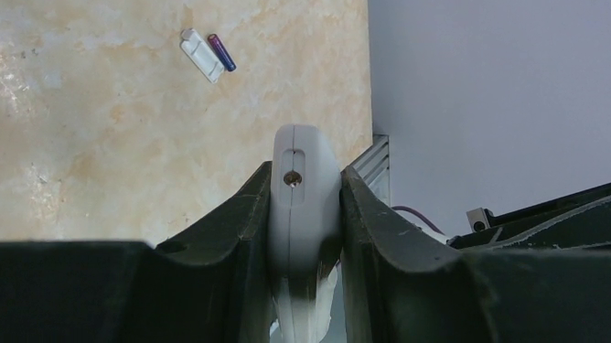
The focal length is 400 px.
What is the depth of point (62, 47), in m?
0.276
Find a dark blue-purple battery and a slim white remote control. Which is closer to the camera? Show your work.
Dark blue-purple battery: at (220, 52), depth ≈ 40.5 cm
Slim white remote control: at (305, 207), depth ≈ 10.7 cm
Compare the depths: 10.7 < 40.5
Closer to the camera: slim white remote control
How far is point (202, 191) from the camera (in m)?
0.404
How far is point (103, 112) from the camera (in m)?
0.306
